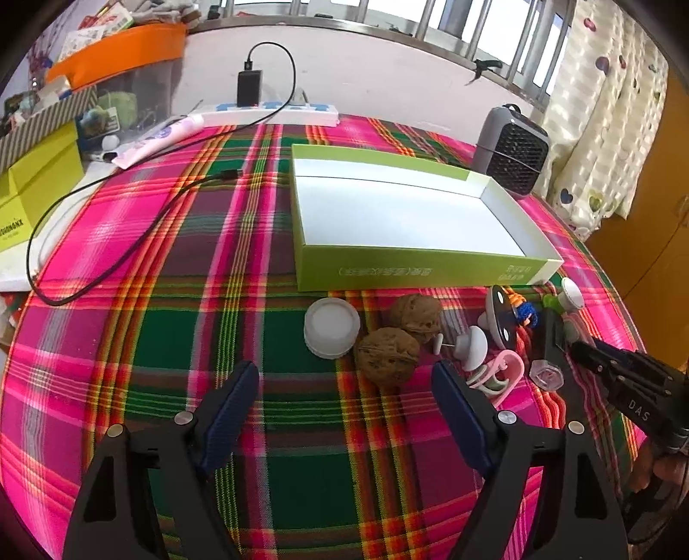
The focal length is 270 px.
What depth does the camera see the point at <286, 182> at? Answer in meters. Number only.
0.231
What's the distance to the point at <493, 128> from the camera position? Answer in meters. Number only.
0.265
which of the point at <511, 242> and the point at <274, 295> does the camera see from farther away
point at <511, 242>
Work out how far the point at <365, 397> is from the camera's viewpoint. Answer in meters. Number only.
0.123
